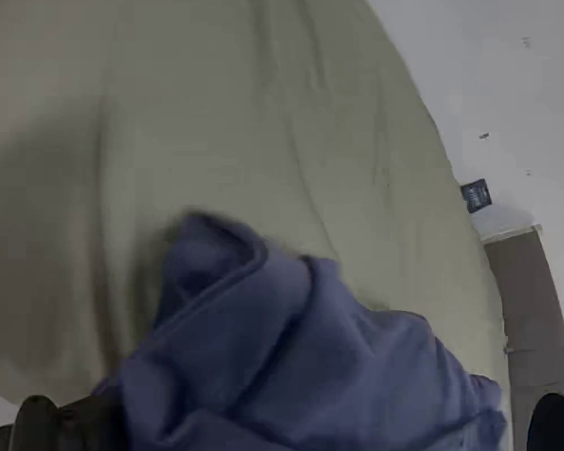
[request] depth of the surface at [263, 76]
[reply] 8.4 in
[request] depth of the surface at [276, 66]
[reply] 9.0 in
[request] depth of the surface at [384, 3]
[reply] 35.3 in
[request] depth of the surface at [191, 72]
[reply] 6.3 in
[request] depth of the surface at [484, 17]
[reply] 31.6 in
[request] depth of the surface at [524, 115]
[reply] 39.0 in
